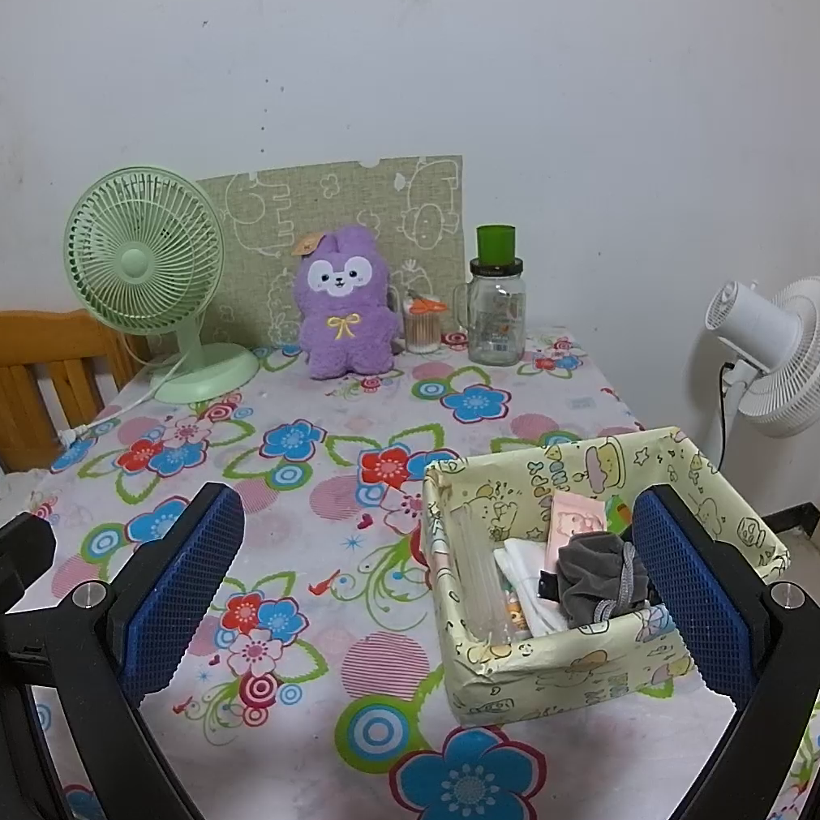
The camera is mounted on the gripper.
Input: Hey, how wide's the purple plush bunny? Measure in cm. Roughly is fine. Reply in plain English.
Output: The span of the purple plush bunny from edge to edge is 13 cm.
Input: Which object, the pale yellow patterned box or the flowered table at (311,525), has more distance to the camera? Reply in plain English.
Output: Of the pair the pale yellow patterned box and the flowered table, the one farther out is the flowered table.
